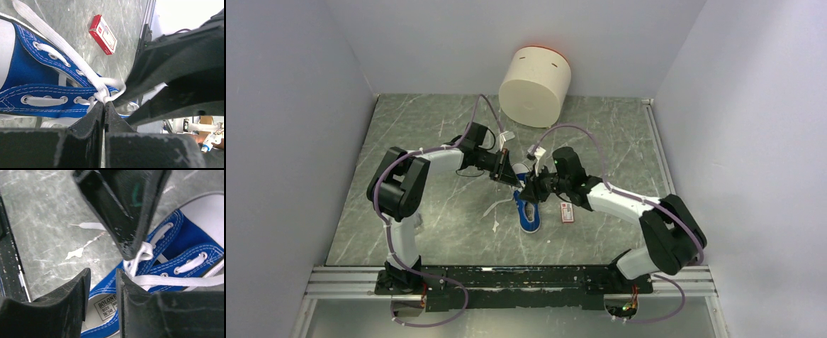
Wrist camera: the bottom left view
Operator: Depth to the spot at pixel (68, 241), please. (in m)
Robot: 0.28 metres.
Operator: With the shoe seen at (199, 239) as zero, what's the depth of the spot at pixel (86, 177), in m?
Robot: -0.05 metres.
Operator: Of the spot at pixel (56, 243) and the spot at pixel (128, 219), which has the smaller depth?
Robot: The spot at pixel (128, 219).
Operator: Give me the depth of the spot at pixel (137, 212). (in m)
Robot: 0.12 metres.
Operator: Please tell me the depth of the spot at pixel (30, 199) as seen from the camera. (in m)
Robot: 0.33 metres.
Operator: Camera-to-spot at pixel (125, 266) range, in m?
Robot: 0.15 metres.
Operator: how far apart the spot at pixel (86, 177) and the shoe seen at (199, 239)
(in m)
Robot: 0.13 metres.
